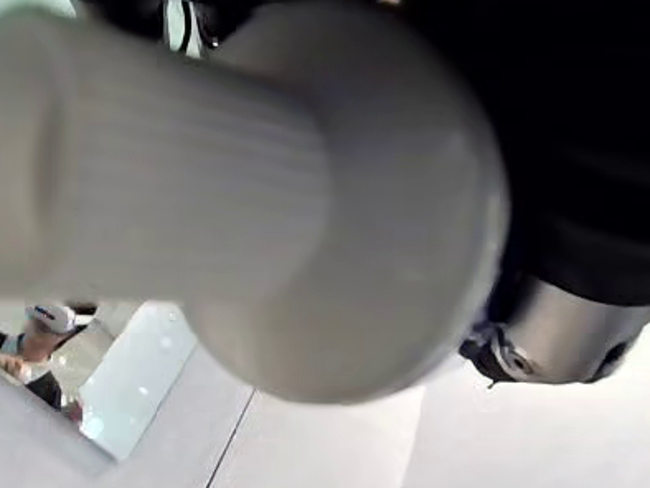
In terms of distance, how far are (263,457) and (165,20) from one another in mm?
1019

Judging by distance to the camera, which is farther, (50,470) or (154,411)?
(154,411)

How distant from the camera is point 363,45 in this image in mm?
64

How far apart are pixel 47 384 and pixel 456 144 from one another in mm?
690

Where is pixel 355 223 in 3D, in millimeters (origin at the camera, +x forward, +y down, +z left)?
(66, -3, -4)

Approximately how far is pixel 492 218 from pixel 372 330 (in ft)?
0.073

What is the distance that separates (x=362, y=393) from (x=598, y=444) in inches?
55.49

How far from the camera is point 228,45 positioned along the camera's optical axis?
0.071 meters

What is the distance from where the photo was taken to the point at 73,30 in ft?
0.165

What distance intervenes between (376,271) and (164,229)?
0.095 feet

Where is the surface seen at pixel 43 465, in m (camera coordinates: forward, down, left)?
(0.617, 0.276, 0.350)

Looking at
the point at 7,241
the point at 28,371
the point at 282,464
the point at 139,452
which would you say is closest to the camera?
the point at 7,241

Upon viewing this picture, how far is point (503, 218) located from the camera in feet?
0.219

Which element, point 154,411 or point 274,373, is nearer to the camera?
point 274,373

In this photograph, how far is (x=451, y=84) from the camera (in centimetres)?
6.2

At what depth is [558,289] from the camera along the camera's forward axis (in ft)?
0.253

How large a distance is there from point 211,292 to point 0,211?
0.028 metres

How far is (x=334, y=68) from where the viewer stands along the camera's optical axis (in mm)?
64

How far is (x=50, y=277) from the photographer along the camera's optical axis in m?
0.059

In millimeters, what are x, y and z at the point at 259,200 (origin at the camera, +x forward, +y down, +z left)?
(60, -5, 8)

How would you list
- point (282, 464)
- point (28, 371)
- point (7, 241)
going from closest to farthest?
1. point (7, 241)
2. point (28, 371)
3. point (282, 464)

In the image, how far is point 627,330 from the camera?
0.086 m

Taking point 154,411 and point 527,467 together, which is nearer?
point 154,411
